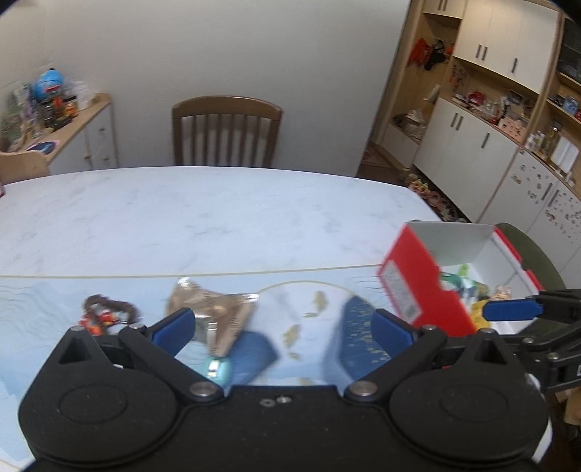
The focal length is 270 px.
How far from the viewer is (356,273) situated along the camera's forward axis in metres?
0.422

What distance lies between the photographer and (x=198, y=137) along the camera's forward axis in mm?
1045

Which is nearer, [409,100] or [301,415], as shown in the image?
[301,415]

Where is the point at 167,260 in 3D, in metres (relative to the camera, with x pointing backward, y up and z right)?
(-0.371, -0.018, -0.172)

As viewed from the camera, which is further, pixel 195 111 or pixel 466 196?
pixel 466 196

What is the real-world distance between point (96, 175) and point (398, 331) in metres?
0.642

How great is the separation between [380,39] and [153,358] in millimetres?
1429

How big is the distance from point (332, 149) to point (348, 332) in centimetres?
120.7

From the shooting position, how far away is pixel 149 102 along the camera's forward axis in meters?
0.938

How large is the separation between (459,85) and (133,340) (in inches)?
118.49

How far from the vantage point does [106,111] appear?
833mm

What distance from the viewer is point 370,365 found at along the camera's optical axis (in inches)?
12.18

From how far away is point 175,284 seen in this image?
343mm

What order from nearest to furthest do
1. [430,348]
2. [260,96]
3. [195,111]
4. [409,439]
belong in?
[409,439] < [430,348] < [195,111] < [260,96]

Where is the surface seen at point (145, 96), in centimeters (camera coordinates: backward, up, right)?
(-91.2, 64.5, -59.6)

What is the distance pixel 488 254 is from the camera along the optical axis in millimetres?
456

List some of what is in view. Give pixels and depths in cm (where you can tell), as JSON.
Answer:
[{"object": "red box", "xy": [418, 287], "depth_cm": 33.4}, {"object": "patterned mat", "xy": [145, 294], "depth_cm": 32.2}, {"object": "crumpled foil packet", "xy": [218, 309], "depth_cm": 28.6}, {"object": "brown bead string", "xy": [110, 305]}]

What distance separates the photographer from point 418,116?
2.402m
